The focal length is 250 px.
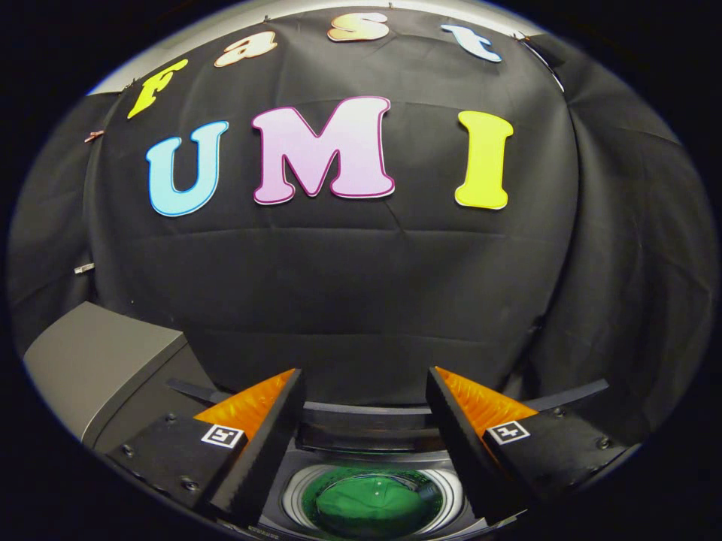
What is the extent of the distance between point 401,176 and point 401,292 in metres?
0.35

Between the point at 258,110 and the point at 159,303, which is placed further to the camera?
the point at 159,303

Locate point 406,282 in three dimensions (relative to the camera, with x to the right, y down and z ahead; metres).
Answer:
(0.122, 0.038, 0.652)

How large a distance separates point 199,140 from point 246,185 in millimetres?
253

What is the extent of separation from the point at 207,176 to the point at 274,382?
68.2cm

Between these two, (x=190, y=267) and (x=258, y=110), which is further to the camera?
(x=190, y=267)

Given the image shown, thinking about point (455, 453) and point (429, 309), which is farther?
point (429, 309)

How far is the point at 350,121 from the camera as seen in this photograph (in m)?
0.50

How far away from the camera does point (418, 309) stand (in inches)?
26.66

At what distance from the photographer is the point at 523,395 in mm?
716

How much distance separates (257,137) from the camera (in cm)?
51.6

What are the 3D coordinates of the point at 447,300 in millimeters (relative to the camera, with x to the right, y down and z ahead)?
(246, 95, 666)

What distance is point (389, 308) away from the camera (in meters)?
0.68

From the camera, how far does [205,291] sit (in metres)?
0.66

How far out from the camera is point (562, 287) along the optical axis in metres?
0.61

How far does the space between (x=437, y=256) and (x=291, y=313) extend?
1.470 ft

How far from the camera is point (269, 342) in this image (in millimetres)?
722

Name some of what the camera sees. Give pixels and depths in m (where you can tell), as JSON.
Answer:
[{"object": "top-loading washing machine", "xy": [301, 492]}, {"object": "black cloth wall", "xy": [361, 285], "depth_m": 0.658}]
